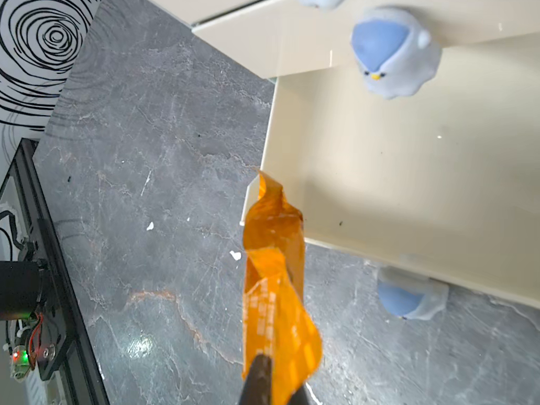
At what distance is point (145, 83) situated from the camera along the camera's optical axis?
1.284ft

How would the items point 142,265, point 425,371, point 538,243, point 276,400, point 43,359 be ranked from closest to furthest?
point 276,400 → point 538,243 → point 425,371 → point 142,265 → point 43,359

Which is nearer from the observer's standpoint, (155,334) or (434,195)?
(434,195)

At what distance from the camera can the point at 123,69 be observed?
43.2 cm

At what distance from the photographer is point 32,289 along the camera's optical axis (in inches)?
16.72

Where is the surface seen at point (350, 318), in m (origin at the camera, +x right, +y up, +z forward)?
(0.045, -0.059, 0.204)

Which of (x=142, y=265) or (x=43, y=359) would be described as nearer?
(x=142, y=265)

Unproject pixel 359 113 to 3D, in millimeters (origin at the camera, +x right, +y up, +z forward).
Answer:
(56, 52, 214)

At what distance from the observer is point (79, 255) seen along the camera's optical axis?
42.2cm

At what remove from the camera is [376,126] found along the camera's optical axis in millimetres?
207

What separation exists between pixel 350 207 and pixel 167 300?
0.181 metres

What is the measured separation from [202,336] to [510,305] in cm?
20.2

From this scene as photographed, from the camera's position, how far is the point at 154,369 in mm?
305

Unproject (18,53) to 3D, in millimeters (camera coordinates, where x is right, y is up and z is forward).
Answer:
(-412, 229, 555)

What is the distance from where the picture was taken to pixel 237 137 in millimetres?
283

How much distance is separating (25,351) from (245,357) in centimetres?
44.5

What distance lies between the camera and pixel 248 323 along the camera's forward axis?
0.097 meters

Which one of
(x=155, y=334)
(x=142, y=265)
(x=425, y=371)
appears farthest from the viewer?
(x=142, y=265)

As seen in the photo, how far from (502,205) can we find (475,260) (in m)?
0.027

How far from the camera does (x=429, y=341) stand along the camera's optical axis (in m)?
0.178

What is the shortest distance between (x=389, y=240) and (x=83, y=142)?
1.408ft

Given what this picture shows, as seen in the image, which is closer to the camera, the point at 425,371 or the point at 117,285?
the point at 425,371

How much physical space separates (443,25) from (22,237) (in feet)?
1.973
